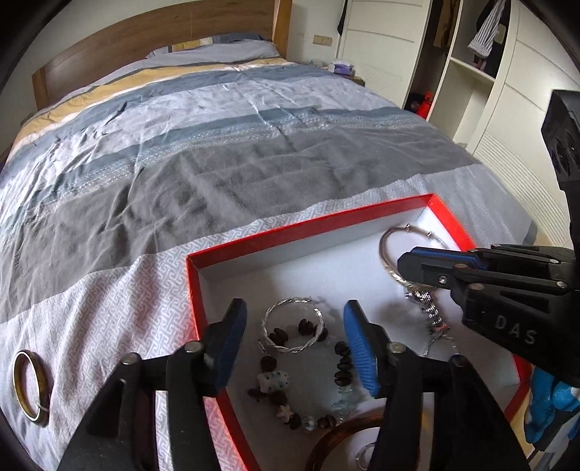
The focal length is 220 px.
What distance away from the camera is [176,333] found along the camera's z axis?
12.4cm

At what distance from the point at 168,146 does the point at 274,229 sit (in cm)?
25.6

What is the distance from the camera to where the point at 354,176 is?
0.781 feet

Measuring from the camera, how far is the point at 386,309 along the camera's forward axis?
0.483 feet

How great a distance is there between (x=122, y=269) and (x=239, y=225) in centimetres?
10.9

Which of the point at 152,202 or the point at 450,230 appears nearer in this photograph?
the point at 450,230

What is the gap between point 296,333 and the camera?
0.431ft

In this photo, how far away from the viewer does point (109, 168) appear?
0.231m

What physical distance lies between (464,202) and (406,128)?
24.1 centimetres

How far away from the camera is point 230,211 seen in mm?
192

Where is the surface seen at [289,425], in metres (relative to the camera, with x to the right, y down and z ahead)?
(-0.003, 0.101, 0.097)

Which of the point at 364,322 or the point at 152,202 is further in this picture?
the point at 152,202

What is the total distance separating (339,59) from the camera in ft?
4.319

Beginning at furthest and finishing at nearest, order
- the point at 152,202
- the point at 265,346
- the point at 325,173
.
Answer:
the point at 325,173, the point at 152,202, the point at 265,346

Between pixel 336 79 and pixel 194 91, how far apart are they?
493mm

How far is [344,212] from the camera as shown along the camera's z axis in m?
0.145

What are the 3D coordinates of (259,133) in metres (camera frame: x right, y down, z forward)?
(-0.050, -0.163, 0.291)

